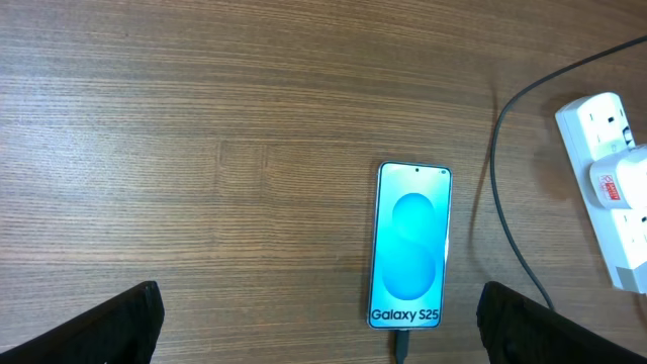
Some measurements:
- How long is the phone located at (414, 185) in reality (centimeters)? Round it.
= 15
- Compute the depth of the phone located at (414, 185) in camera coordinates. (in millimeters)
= 291
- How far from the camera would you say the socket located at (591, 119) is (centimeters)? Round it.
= 31
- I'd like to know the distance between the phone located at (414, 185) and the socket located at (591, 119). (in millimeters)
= 191
